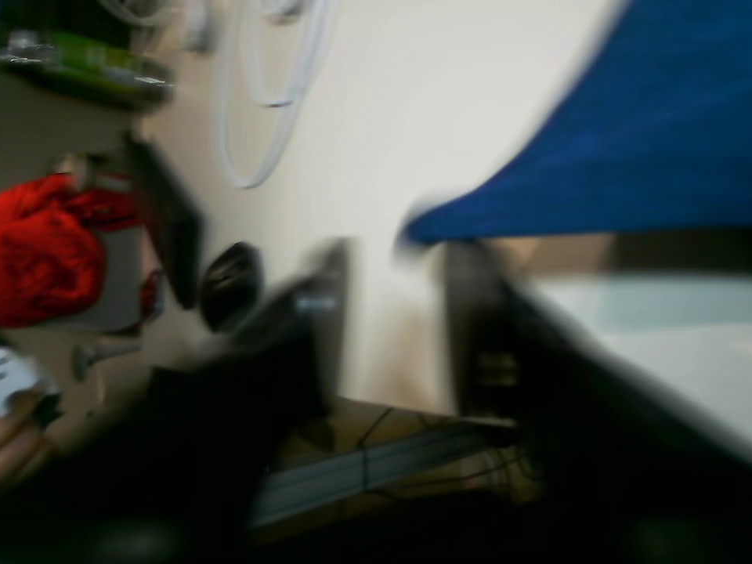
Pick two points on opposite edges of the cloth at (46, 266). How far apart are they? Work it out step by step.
Physical size ~ 44.5 cm
Endpoints: (40, 320), (57, 175)
Size in pixels = sqrt((57 - 40)**2 + (320 - 175)**2) = 146 px
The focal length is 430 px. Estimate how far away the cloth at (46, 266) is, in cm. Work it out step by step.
Depth = focal length * physical size / size in pixels = 430 * 44.5 / 146 = 131.1 cm
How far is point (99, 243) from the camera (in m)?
1.374
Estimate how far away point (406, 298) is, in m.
0.228
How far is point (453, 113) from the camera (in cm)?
20.2
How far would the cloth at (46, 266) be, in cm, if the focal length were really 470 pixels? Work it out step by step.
Depth = focal length * physical size / size in pixels = 470 * 44.5 / 146 = 143.3 cm
